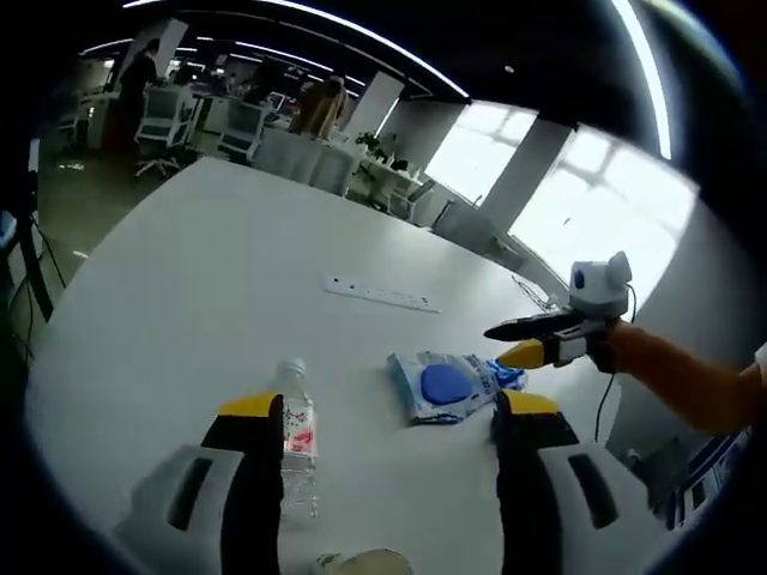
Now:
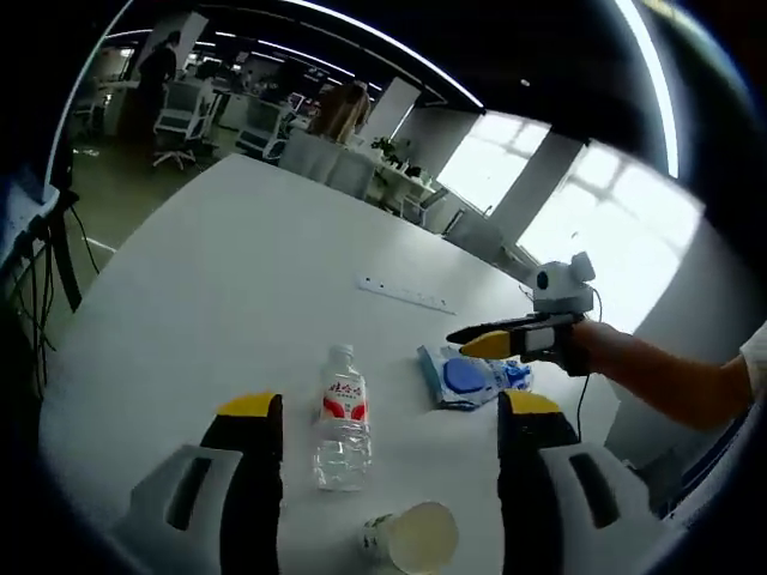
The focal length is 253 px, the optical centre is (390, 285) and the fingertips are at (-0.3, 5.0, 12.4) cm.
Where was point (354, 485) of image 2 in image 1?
[303, 518]
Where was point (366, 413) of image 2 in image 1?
[313, 441]
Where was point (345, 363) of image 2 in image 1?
[295, 382]
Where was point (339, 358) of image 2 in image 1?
[289, 376]
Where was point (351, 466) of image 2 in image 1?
[298, 499]
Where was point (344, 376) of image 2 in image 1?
[289, 400]
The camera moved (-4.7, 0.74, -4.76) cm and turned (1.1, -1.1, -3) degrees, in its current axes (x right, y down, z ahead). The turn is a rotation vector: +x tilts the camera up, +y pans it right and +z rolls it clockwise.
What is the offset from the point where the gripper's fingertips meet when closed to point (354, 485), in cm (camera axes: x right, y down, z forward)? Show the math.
Match in image 1: (303, 518)
Lens distortion: too large to triangulate
Estimated depth ~ 19.2 cm
Right of the camera ~ -3.6 cm
Down from the camera ~ 20.2 cm
Offset = (right, down, depth) - fingertips = (-3.6, 20.2, 19.2) - (-0.3, 5.0, 12.4) = (-3.3, 15.2, 6.8) cm
Is that point where the fingertips would close? no
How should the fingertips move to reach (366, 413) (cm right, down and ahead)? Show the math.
Match in image 1: (313, 441)
Lens distortion: too large to triangulate
Estimated depth ~ 23.0 cm
Right of the camera ~ -2.4 cm
Down from the camera ~ 12.9 cm
Offset = (right, down, depth) - fingertips = (-2.4, 12.9, 23.0) - (-0.3, 5.0, 12.4) = (-2.1, 7.9, 10.6) cm
Is that point where the fingertips would close? no
